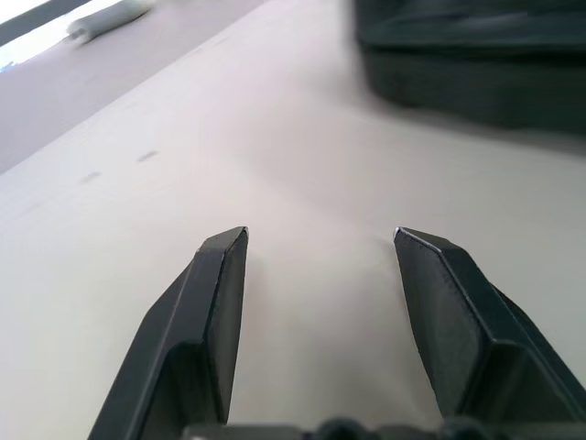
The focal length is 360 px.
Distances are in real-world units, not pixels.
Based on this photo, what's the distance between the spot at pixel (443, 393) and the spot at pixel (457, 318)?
0.6 inches

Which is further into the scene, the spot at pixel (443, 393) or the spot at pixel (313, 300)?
the spot at pixel (313, 300)

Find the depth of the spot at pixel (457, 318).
2.6 inches

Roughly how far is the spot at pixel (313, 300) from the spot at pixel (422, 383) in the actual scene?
1.2 inches

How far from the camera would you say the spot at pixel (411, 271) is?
3.5 inches

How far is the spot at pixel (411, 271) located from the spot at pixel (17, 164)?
10.4 inches

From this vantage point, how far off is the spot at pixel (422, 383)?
2.8 inches

